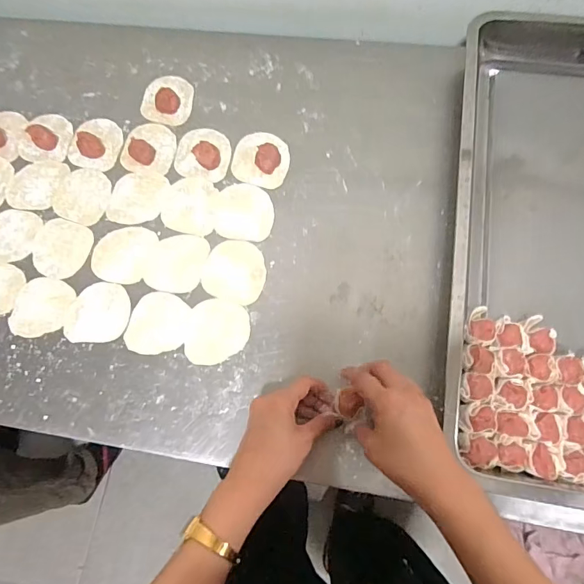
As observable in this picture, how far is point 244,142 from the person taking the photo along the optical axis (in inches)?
22.76

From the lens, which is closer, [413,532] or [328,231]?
[413,532]

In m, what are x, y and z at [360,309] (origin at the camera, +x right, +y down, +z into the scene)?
(0.079, 0.020, 0.496)

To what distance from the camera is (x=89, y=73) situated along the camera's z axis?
638 millimetres

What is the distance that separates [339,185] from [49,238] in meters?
0.38

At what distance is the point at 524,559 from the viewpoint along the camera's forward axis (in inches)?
11.74

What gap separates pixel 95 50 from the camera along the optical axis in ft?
2.12

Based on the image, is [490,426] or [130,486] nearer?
[490,426]

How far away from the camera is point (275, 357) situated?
0.48 m

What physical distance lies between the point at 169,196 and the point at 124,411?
0.27 m

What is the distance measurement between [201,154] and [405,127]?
0.28 metres

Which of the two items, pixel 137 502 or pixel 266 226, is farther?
pixel 137 502

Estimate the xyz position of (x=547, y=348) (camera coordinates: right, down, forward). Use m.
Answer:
(0.260, 0.058, 0.436)

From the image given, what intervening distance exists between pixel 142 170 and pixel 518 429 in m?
0.54

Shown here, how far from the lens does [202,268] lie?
0.53 metres

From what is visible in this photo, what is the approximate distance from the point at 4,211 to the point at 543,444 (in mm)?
689

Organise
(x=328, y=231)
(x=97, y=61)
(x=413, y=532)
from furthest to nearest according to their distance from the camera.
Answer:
(x=97, y=61) > (x=328, y=231) > (x=413, y=532)

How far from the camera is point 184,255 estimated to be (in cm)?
53.2

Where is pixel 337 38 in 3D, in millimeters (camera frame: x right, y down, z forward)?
(68, -380, 638)

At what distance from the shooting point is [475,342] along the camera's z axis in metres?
0.45

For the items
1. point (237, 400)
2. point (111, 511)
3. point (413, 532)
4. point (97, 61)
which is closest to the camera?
point (413, 532)

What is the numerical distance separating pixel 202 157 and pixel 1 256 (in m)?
0.29

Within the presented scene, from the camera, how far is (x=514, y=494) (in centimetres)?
38.4
